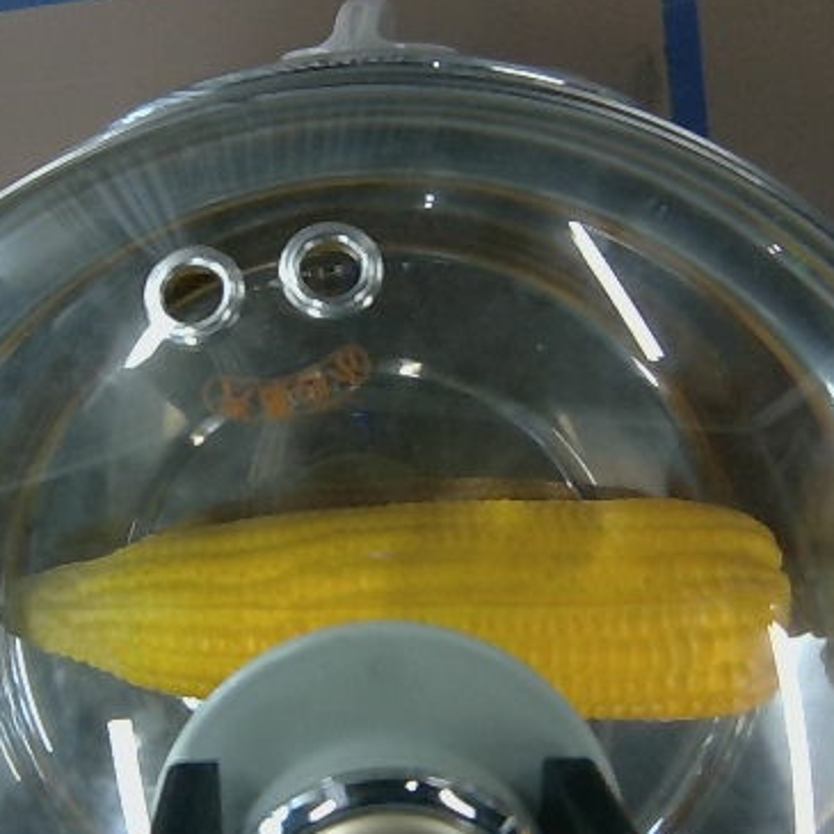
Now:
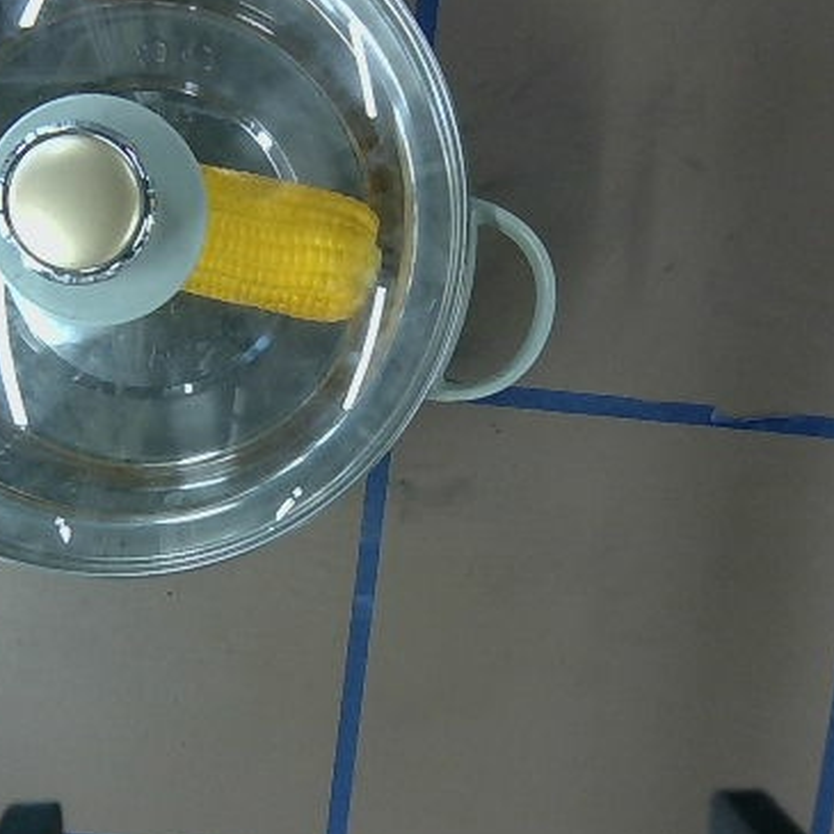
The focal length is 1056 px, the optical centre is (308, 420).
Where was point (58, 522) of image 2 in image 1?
out of view
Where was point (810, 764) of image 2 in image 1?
out of view
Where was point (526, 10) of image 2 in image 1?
out of view
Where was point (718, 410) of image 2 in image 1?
out of view
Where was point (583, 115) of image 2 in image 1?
out of view
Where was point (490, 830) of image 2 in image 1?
out of view
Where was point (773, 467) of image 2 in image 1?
out of view
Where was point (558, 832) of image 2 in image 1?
out of view
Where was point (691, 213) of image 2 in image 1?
out of view
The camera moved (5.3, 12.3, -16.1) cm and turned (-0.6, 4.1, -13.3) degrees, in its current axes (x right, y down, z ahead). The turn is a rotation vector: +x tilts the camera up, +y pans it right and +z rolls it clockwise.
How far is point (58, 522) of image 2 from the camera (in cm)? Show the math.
Match in image 1: out of view, so can't triangulate
Estimated depth ≈ 37.2 cm
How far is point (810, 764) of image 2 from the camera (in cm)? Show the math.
Match in image 1: out of view, so can't triangulate
Estimated depth ≈ 51.5 cm
